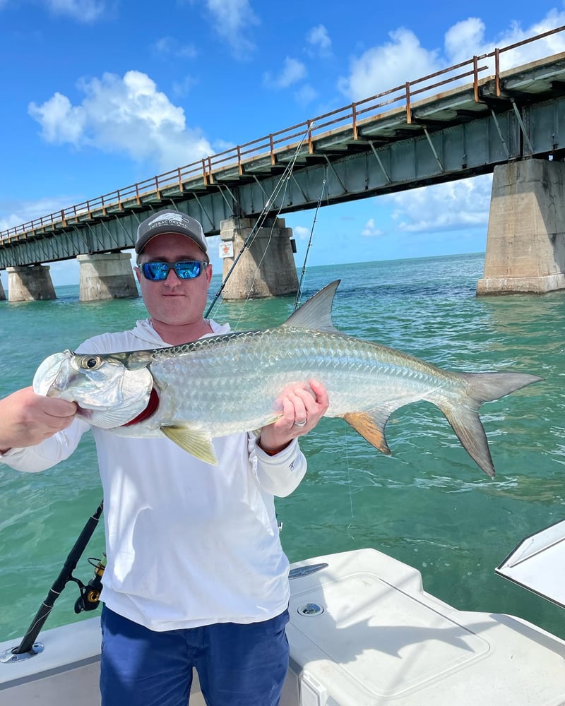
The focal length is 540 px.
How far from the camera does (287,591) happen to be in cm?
258

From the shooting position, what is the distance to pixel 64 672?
9.53 feet

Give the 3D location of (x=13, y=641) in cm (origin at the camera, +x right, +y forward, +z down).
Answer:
(-157, 316, 169)

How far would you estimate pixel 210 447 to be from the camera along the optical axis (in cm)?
232

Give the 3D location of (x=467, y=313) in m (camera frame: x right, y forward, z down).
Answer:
(7.69, 22.39, -1.66)

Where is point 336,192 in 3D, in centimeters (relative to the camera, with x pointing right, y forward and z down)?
(310, 3098, -922)

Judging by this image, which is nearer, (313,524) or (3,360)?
(313,524)

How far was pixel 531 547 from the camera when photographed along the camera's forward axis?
3.44m

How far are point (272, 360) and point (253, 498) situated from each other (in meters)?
0.66

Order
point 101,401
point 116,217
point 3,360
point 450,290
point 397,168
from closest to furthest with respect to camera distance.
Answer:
point 101,401
point 3,360
point 397,168
point 450,290
point 116,217

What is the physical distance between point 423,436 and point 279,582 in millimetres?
6531

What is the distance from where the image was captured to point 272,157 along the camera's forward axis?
3066 cm

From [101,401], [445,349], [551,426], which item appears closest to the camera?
[101,401]

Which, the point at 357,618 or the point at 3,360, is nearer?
the point at 357,618

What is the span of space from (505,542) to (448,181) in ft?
86.7

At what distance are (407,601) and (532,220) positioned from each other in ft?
76.0

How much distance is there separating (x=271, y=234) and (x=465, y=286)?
574 inches

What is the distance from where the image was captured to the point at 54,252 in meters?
59.5

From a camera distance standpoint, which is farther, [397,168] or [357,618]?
[397,168]

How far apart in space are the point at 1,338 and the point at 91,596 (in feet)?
98.3

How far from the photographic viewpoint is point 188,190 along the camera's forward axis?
38.4 metres

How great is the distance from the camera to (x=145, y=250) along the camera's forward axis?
9.62 ft

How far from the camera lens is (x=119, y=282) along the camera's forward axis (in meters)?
55.0
